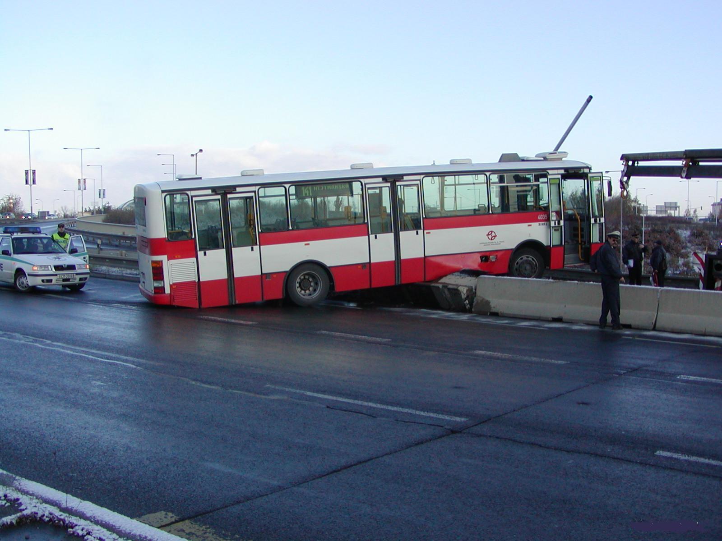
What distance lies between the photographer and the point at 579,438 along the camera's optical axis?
695 cm

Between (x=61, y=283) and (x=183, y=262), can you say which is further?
(x=61, y=283)

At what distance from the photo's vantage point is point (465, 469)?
241 inches

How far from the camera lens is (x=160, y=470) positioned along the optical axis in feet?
20.2

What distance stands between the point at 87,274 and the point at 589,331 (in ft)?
47.4

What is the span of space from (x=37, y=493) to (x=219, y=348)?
6694 mm

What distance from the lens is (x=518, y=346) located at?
12.2 metres

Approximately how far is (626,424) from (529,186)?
12388mm

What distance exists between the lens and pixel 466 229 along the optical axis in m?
18.6

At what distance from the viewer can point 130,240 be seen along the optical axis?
47156 mm

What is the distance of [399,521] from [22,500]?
2.64 m

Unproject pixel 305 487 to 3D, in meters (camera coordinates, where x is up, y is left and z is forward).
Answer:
(-1.67, 0.43, 5.72)

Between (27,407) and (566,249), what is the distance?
1474 centimetres

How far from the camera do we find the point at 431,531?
193 inches

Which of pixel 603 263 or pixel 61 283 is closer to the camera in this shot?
pixel 603 263

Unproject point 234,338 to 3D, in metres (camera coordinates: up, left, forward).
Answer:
(-1.21, 2.24, 13.20)

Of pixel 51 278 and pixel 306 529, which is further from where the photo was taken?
pixel 51 278

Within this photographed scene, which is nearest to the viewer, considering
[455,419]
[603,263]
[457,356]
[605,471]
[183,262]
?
[605,471]

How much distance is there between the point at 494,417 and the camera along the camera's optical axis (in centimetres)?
778

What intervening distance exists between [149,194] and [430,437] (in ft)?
37.8

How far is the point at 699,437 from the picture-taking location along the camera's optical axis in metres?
6.94

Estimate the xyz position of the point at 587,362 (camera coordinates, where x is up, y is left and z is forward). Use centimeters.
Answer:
(-134, -329, 1083)

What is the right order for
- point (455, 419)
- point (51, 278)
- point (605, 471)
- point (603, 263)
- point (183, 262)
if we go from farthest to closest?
point (51, 278), point (183, 262), point (603, 263), point (455, 419), point (605, 471)
